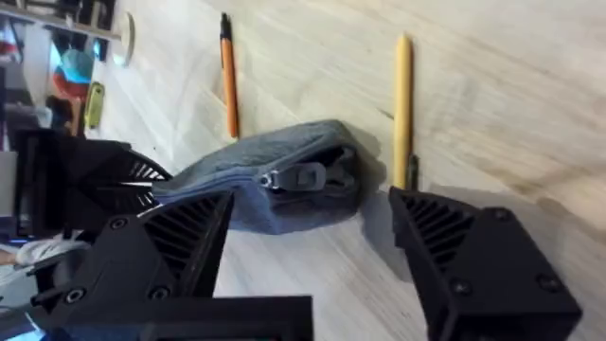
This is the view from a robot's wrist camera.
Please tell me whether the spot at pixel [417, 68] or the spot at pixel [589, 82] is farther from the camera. Looks like the spot at pixel [417, 68].
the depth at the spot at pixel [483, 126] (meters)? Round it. 0.21 metres or so.
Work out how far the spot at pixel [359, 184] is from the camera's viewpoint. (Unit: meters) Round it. The spot at pixel [359, 184] sits about 0.27 metres away.
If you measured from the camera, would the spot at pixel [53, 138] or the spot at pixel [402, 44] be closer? The spot at pixel [402, 44] is the nearer one.
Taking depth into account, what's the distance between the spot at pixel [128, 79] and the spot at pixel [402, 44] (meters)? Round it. Straight line: 0.59 metres.
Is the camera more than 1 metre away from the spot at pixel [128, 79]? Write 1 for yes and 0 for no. 0
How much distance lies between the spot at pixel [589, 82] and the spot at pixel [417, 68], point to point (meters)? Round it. 0.10 metres or so.
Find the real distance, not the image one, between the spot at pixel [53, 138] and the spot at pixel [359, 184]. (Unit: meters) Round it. My estimate is 0.28 metres.
